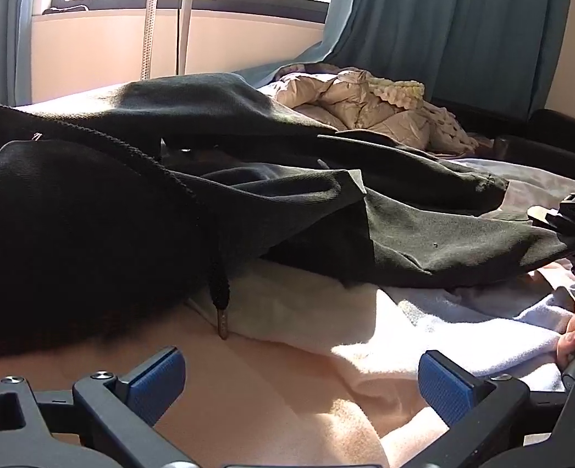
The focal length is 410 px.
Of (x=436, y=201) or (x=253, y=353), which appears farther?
(x=436, y=201)

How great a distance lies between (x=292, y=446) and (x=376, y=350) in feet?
0.286

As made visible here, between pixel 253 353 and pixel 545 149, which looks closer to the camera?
pixel 253 353

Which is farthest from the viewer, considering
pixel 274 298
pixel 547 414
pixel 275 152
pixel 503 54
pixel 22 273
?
pixel 503 54

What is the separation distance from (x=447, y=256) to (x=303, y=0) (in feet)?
5.182

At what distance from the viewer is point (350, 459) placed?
172 mm

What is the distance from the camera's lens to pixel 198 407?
18.3cm

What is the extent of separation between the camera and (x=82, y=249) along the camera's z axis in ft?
0.647

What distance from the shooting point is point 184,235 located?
0.220 metres

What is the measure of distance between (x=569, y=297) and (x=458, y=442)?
32.2 cm

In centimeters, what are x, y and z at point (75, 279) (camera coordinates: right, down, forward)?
(-11.2, 2.3, 19.6)

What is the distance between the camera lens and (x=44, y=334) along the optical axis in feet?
0.636

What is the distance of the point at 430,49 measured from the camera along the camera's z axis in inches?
60.74

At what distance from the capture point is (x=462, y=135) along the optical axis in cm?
139.5

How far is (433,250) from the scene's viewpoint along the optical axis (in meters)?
0.340

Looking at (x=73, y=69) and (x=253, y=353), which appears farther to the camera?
(x=73, y=69)

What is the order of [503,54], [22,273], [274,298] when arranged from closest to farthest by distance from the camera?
[22,273] < [274,298] < [503,54]

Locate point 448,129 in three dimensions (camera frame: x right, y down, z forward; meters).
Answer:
(0.560, -0.371, 1.343)

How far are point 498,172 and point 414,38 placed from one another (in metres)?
1.149

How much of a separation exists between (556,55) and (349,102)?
1.317 meters

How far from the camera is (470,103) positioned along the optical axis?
1.718 m

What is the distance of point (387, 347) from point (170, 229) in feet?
0.474

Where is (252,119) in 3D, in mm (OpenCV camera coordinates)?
(-36, -115, 402)
